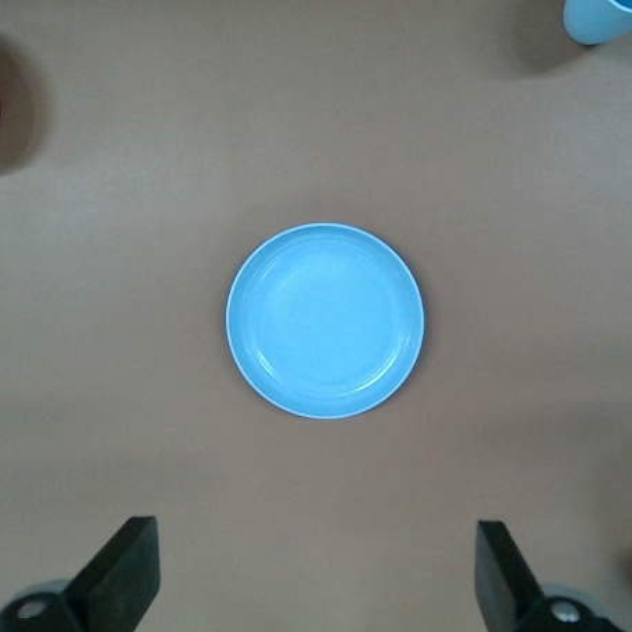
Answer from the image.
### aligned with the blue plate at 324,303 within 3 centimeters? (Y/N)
N

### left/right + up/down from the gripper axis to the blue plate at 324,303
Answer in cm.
2.0 centimeters left and 4.8 centimeters up

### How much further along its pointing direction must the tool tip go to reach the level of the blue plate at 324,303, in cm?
40.5 centimeters

